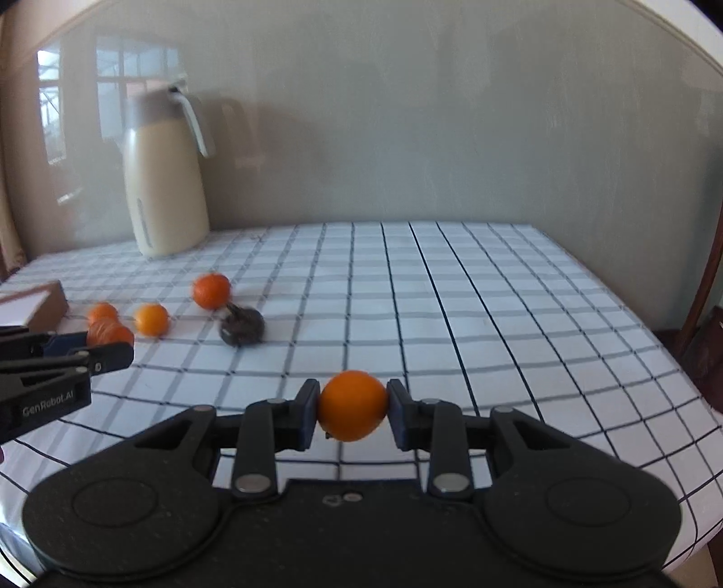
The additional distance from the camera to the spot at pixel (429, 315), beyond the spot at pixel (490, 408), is 10.6 cm.
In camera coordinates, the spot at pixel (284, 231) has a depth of 55.2 cm.
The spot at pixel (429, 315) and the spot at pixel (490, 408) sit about 12.7 cm from each other.
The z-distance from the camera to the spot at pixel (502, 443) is 7.4 cm.
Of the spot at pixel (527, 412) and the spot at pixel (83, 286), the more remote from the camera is the spot at pixel (83, 286).
